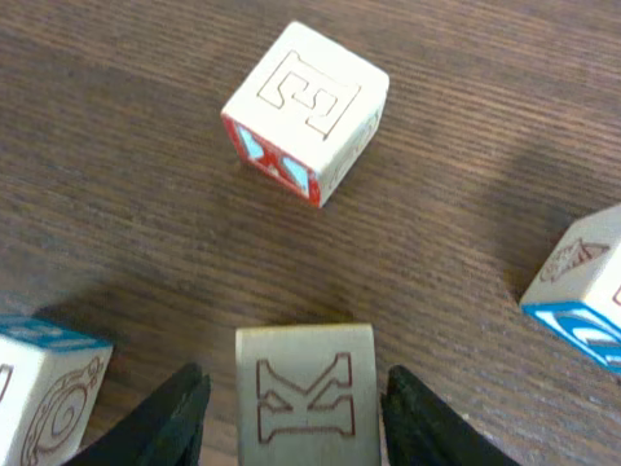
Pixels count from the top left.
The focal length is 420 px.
In the left-right direction, the blue-bordered pale cube at [620, 290] is displaced from the claw by 2.8 inches to the right.
In the left-right direction, the block at [1, 390] is displaced from the claw by 2.5 inches to the left.
In the camera picture, the vertical way to aim at the blue-bordered pale cube at [620, 290] is up.
